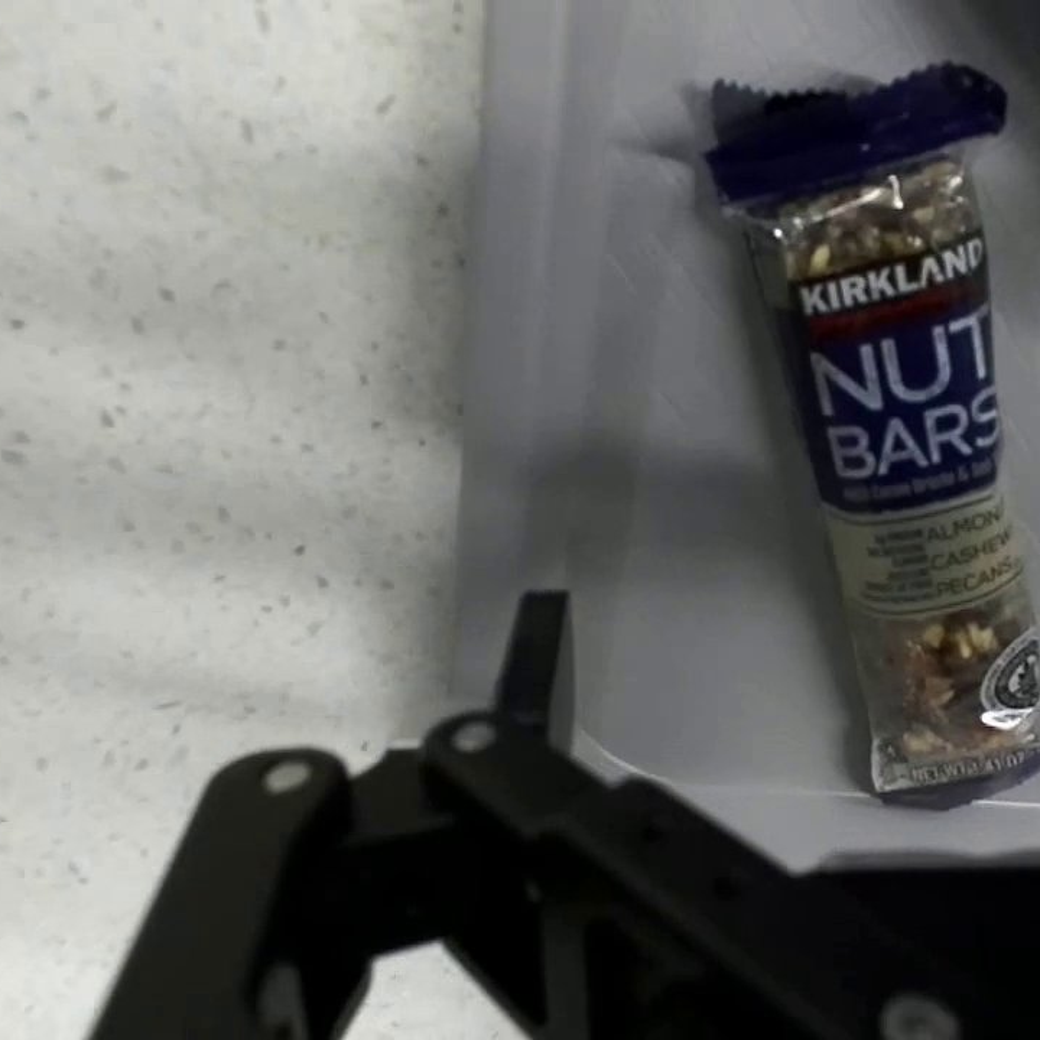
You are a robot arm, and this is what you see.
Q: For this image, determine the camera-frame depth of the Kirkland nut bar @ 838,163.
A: 0.162 meters
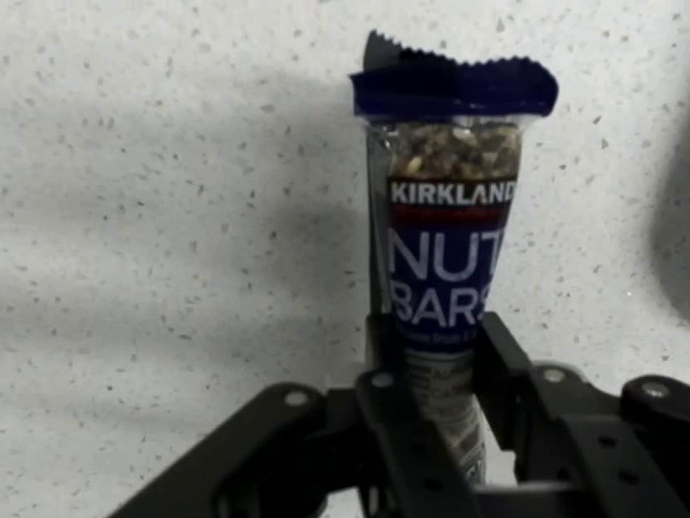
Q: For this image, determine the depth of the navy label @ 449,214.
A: 0.132 meters
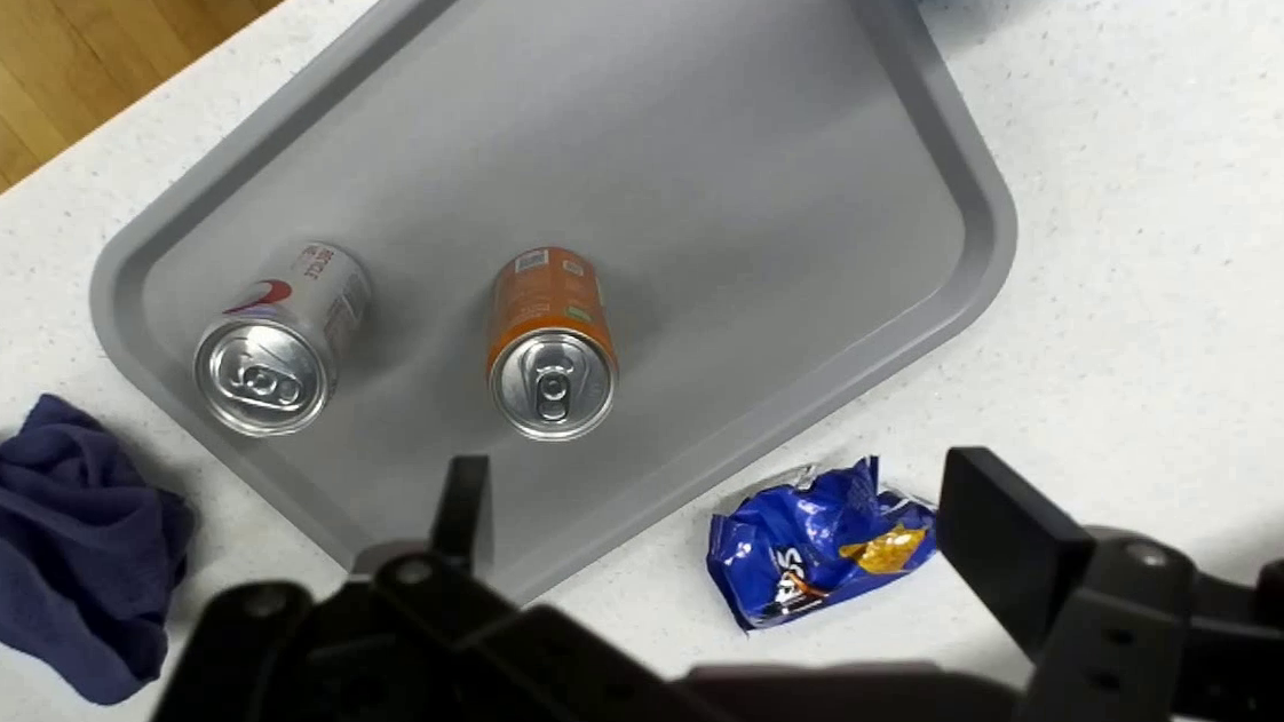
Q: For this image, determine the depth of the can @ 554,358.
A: 0.347 meters
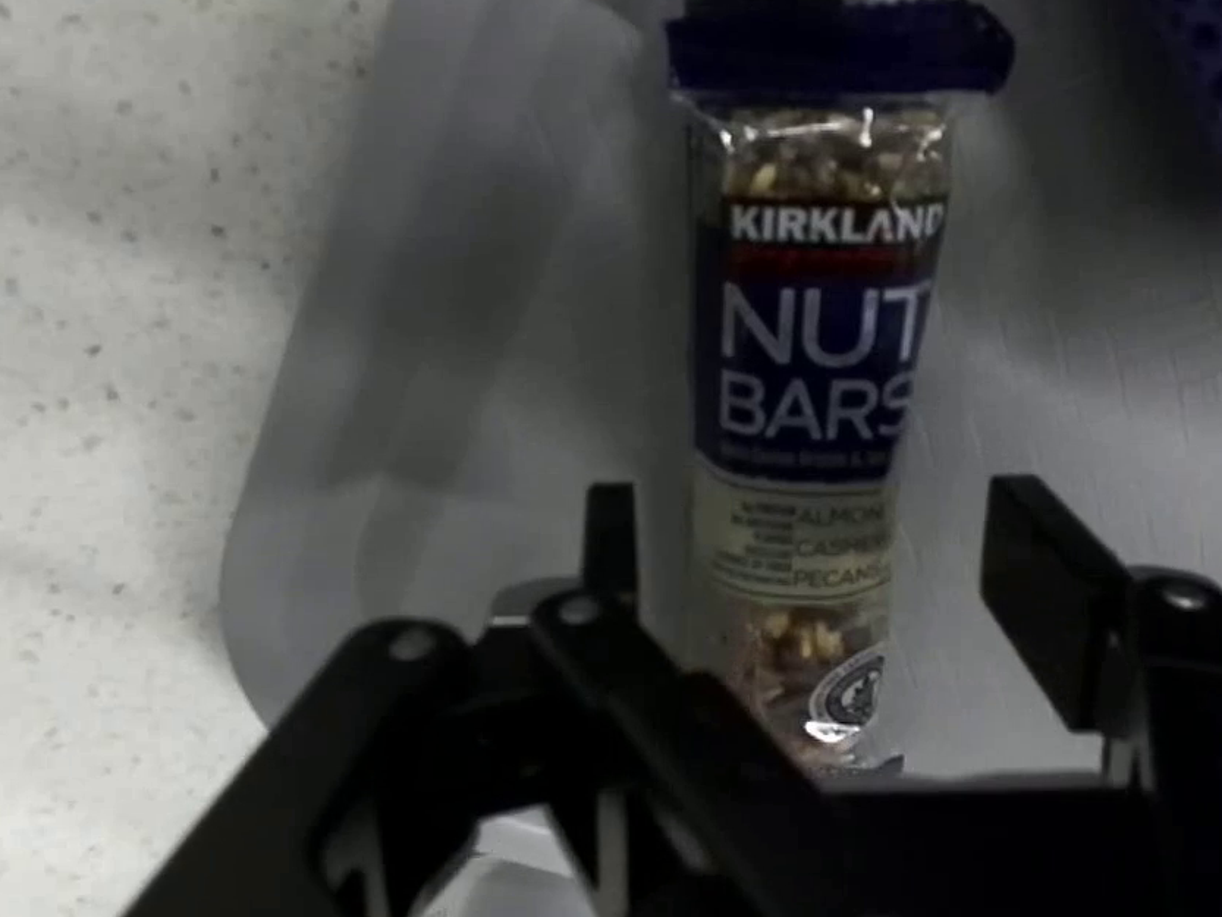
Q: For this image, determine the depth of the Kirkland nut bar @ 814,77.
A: 0.141 meters
